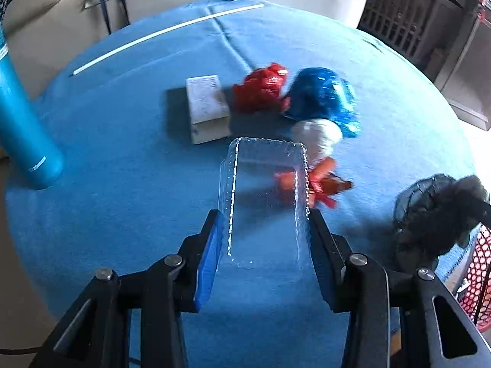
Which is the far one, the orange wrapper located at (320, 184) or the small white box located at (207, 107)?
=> The small white box
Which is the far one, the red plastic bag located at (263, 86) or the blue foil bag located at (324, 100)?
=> The red plastic bag
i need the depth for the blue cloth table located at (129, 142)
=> ~25.6 centimetres
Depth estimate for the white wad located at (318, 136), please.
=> ~23.5 centimetres
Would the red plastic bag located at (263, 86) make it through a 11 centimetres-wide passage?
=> Yes
